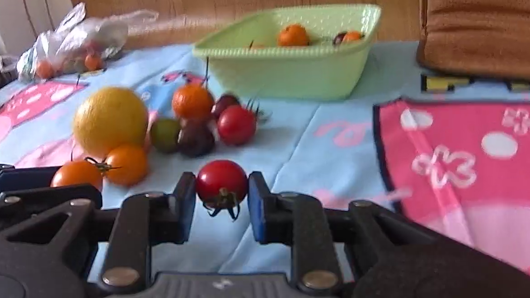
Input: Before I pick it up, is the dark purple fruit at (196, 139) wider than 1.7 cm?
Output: Yes.
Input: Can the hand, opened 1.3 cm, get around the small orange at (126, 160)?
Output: No.
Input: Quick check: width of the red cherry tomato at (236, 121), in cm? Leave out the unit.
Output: 3.0
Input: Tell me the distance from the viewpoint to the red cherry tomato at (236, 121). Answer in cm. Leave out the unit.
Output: 25.0
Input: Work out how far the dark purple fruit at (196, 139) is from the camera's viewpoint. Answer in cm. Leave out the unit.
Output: 25.0
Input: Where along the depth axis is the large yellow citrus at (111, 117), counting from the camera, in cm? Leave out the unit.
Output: 24.9
